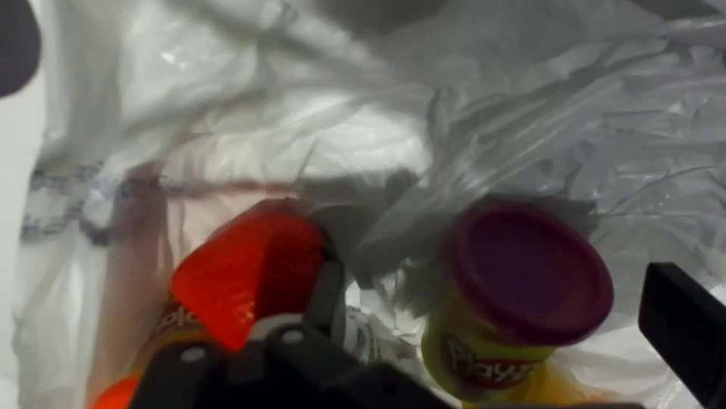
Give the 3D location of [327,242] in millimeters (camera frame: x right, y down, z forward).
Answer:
(-11, 12, 180)

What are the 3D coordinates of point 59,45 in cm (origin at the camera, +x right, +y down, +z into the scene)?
(-6.7, -3.5, 12.7)

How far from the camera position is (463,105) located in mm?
161

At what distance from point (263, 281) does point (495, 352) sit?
74 mm

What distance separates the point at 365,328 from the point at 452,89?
0.098 metres

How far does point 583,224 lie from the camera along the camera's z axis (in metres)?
0.189

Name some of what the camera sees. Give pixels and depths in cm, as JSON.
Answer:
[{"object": "purple lid", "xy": [531, 272], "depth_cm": 17.0}]

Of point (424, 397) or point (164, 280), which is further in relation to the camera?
point (164, 280)

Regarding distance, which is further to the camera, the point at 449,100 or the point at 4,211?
the point at 4,211

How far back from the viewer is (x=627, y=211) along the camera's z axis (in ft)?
0.612

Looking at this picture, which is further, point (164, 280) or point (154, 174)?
point (164, 280)

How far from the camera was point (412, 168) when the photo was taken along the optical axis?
175mm

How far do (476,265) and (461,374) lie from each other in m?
0.040

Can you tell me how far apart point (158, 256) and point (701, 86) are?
173 millimetres

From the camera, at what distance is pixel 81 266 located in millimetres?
157

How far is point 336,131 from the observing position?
16.9cm

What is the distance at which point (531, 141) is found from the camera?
6.70 inches

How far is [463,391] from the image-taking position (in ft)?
0.602
